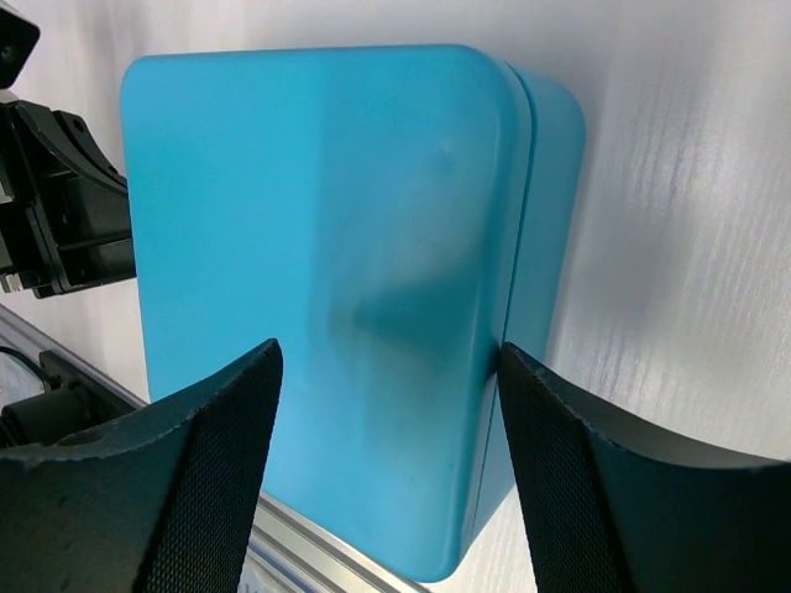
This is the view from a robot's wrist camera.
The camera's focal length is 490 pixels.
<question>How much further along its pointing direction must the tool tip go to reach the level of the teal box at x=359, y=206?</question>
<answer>3.4cm.</answer>
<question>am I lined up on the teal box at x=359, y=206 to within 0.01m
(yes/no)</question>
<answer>No.</answer>
